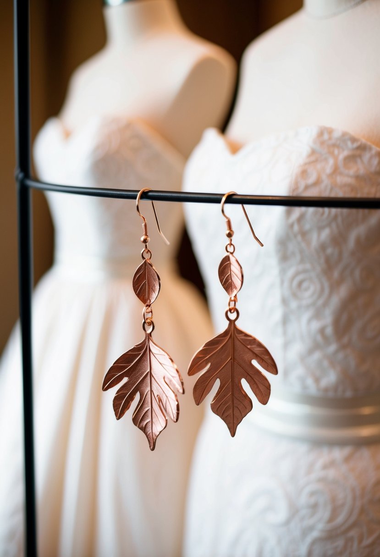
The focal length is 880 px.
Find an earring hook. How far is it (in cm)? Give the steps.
Pixel: (245, 214)
Edges: (222, 198), (263, 246)
Span in pixels = √((263 - 222)² + (246 - 198)²) = 63 px
Physical span ≈ 1.8 cm
Distance from the camera = focal length × physical span / span in pixels = 880 × 1.8 / 63 = 25.1 cm
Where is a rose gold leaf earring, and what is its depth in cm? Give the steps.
Pixel: (147, 357)
Edges: (145, 188), (151, 448)
Span in pixels = √((151 - 145)² + (448 - 188)²) = 260 px
Physical span ≈ 7.5 cm
Distance from the camera = focal length × physical span / span in pixels = 880 × 7.5 / 260 = 25.4 cm
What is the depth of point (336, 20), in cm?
31.8
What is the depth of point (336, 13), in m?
0.318
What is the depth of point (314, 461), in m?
0.310
